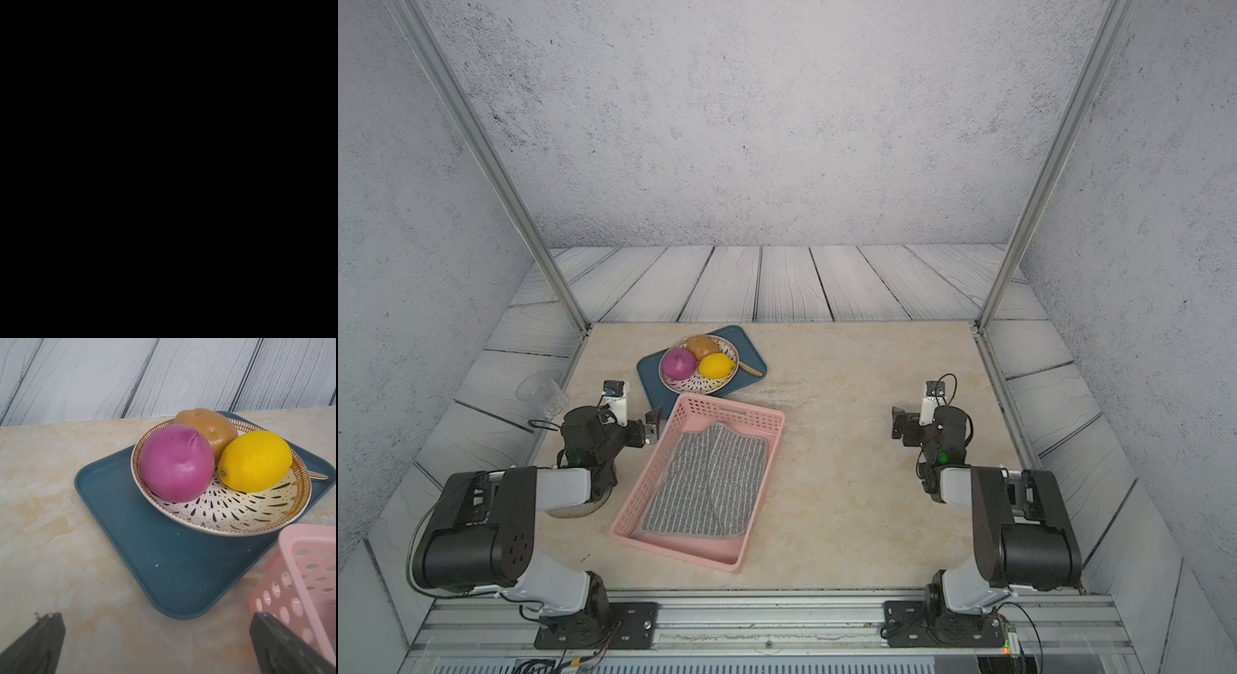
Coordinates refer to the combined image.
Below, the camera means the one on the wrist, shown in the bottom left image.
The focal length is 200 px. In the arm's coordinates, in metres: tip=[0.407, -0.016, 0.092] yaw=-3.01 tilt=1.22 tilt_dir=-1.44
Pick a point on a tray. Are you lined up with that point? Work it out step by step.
Tray: pixel (168, 563)
Spot straight below the gripper: (147, 645)
Error right in the picture ≈ 0.019 m
Error up in the picture ≈ 0.062 m
Picture right, in the arm's axes = (cos(yaw), sin(yaw)) = (cos(-3.01), sin(-3.01)) = (-0.991, -0.131)
Picture up, in the arm's axes = (-sin(yaw), cos(yaw)) = (0.131, -0.991)
Move = error right * picture right + error up * picture up = 0.019 * (-0.991, -0.131) + 0.062 * (0.131, -0.991) = (-0.011, -0.064) m
Goal = tip + move = (0.407, -0.016) + (-0.011, -0.064) = (0.396, -0.080) m
Distance to move = sqrt((-0.011)^2 + (-0.064)^2) = 0.065 m
Lined up (within 0.02 m)? 0.065 >= 0.02, so no
